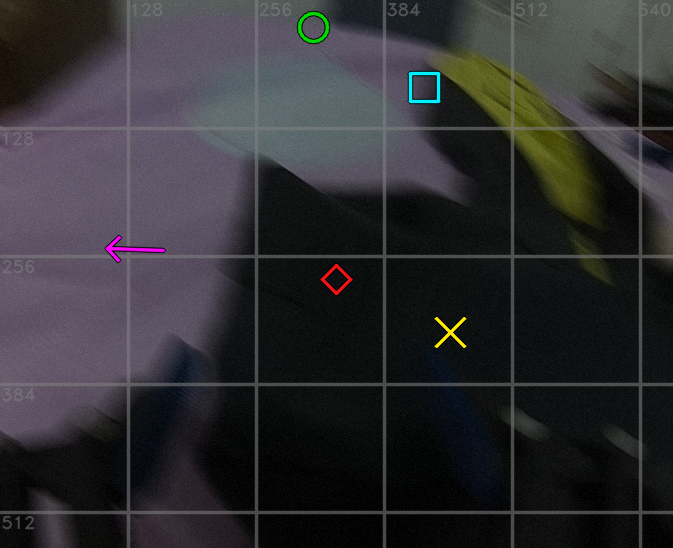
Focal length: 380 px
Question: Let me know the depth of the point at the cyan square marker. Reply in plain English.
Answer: 35 centimetres from the camera.

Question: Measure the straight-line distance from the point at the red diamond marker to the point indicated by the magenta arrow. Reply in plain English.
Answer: I'd say 12 centimetres.

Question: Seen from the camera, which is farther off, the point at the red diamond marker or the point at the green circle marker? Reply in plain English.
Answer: The point at the green circle marker, by depth.

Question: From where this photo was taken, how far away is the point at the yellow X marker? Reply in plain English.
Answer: About 15 centimetres.

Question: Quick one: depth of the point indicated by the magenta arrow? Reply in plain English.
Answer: Its depth is about 17 centimetres.

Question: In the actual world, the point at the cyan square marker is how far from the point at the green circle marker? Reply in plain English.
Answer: About 17 centimetres, straight-line.

